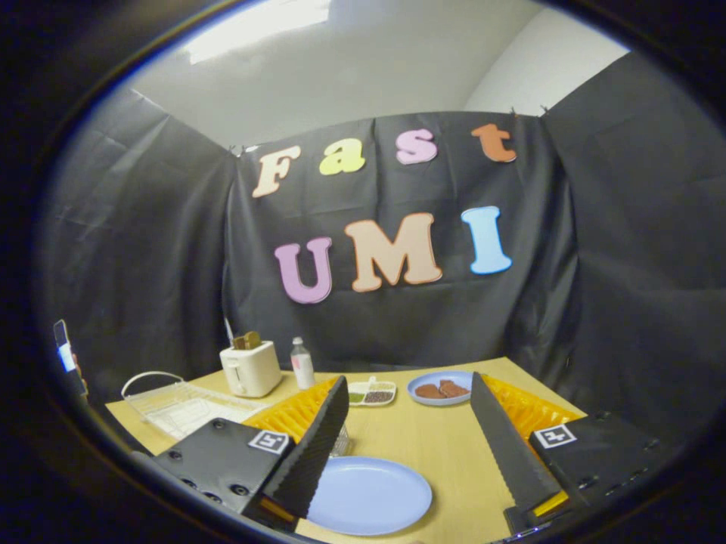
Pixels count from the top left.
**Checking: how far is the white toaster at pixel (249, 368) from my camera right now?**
roughly 658 millimetres

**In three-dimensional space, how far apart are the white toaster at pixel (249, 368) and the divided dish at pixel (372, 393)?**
roughly 385 millimetres

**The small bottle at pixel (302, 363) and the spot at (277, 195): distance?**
roughly 1020 millimetres

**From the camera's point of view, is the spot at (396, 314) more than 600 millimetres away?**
yes

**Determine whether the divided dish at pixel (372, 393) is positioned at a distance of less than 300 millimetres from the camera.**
no

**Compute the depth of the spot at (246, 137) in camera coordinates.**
roughly 1518 millimetres

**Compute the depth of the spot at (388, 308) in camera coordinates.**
roughly 1042 millimetres

